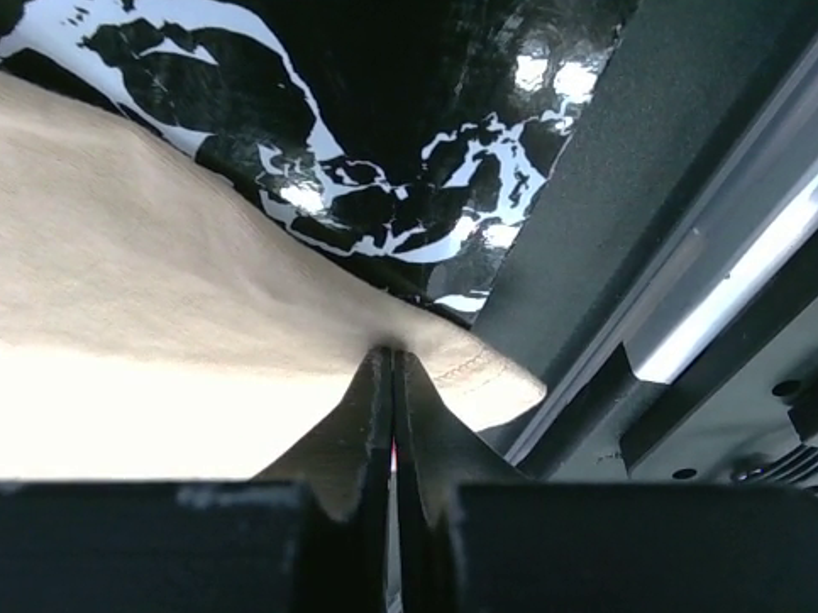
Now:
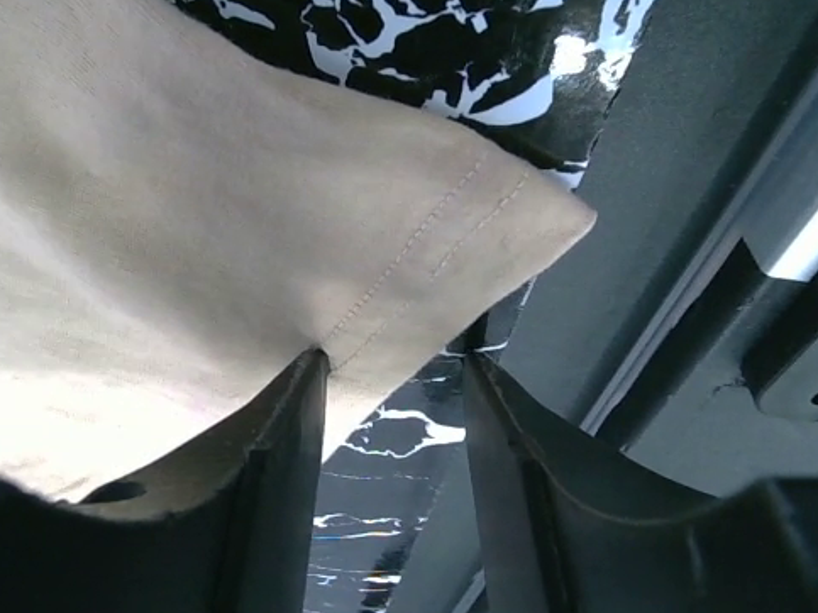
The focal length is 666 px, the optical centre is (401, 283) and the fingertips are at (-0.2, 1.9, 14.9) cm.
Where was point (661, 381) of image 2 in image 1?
[555, 450]
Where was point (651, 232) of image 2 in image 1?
[550, 328]
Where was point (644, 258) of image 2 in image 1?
[544, 347]
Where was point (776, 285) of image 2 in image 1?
[644, 385]
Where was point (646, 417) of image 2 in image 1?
[544, 475]
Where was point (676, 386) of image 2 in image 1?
[566, 456]
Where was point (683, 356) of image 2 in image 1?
[573, 432]
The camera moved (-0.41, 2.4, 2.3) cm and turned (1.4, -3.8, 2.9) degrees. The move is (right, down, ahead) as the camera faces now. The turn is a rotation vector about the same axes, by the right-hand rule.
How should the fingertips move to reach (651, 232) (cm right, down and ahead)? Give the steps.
Same point in image 1: (550, 328)
Lens distortion: small
Without the rotation = (550, 328) rotated by (-1.4, 3.8, -2.9) degrees = (600, 336)
Shift in y = 336 - 232 = 104 px
Pixels from centre = 336 - 283 = 53 px
Depth = (focal length * move down - pixels from centre * move ahead) / shift = (666 * 2.4 - 53 * 2.3) / 104 = (1598.4 - 121.9) / 104 = 1476.5 / 104 = 14.2 cm
Right of the camera = (x - centre x) * depth / focal length = (651 - 401) * 14.2 / 666 = 5.3 cm
Down from the camera = (y - centre y) * depth / focal length = (232 - 283) * 14.2 / 666 = -1.1 cm
From the fingertips = (right, down, depth) - fingertips = (5.3, -1.1, 14.2) - (-0.2, 1.9, 14.9) = (5.5, -3.0, -0.7) cm
Is that point where the fingertips would close? no
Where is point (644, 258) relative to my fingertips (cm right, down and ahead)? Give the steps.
Same point in image 1: (544, 347)
Lens distortion: small
Without the rotation = (544, 347) rotated by (-1.4, 3.8, -2.9) degrees = (595, 356)
Shift in y = 356 - 258 = 98 px
Pixels from centre = 356 - 283 = 73 px
Depth = (focal length * move down - pixels from centre * move ahead) / shift = (666 * 2.4 - 73 * 2.3) / 98 = (1598.4 - 167.9) / 98 = 1430.5 / 98 = 14.6 cm
Right of the camera = (x - centre x) * depth / focal length = (644 - 401) * 14.6 / 666 = 5.3 cm
Down from the camera = (y - centre y) * depth / focal length = (258 - 283) * 14.6 / 666 = -0.5 cm
From the fingertips = (right, down, depth) - fingertips = (5.3, -0.5, 14.6) - (-0.2, 1.9, 14.9) = (5.5, -2.4, -0.3) cm
Is that point where the fingertips would close? no
